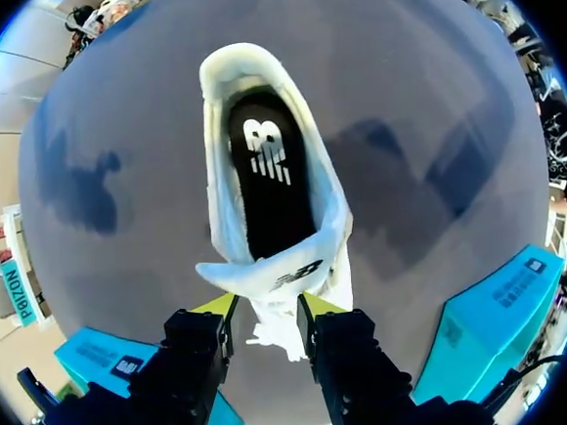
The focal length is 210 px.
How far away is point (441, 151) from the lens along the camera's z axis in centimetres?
19.8

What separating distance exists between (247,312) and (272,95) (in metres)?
0.236

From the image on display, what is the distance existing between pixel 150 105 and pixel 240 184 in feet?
0.582

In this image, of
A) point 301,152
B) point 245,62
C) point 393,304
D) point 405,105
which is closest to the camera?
point 245,62

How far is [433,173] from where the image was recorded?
203 mm

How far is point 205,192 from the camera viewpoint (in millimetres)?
214

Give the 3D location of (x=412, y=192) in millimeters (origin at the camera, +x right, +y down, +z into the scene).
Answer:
(150, -23, 207)

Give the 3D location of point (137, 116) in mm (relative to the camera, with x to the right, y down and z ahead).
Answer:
(-191, -129, 201)

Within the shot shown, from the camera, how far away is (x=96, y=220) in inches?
8.85

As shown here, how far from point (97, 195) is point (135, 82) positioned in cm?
18.0

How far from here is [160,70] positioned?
0.626 ft

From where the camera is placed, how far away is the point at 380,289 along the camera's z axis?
226 mm

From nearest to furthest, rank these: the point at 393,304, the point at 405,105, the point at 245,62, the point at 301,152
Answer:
1. the point at 245,62
2. the point at 301,152
3. the point at 405,105
4. the point at 393,304

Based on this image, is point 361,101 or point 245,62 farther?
point 361,101

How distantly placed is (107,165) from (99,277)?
200mm

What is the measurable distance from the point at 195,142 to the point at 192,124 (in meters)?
0.022

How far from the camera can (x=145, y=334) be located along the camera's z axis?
25.3 cm

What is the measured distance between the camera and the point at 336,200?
0.106 meters

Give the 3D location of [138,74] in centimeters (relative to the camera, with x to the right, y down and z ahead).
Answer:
(-20.3, -20.1, 19.1)

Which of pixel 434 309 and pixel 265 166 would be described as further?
pixel 434 309

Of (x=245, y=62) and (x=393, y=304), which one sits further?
(x=393, y=304)

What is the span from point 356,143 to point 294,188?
0.092 meters

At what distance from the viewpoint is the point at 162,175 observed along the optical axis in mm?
212
